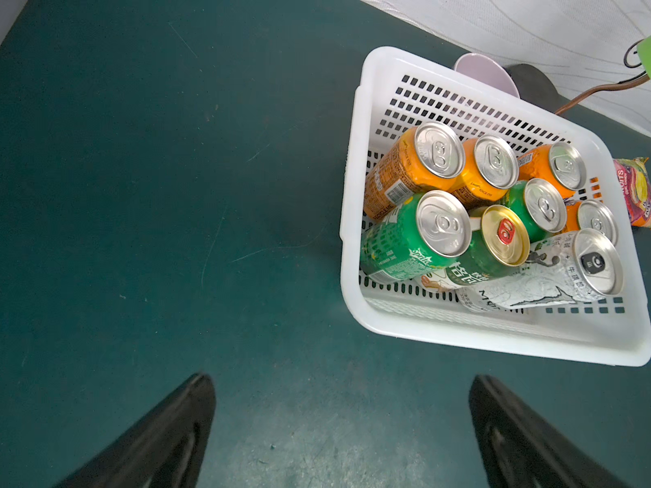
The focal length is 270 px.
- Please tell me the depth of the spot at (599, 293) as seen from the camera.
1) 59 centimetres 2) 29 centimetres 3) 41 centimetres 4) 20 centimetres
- 4) 20 centimetres
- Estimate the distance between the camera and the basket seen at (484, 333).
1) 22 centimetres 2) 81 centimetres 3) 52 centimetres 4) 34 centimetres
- 1) 22 centimetres
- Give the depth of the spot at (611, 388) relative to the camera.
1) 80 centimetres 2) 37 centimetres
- 2) 37 centimetres
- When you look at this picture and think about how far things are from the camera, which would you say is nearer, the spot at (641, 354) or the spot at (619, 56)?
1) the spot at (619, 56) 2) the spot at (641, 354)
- 2) the spot at (641, 354)
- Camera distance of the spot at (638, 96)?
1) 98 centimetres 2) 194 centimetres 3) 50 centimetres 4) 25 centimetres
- 3) 50 centimetres
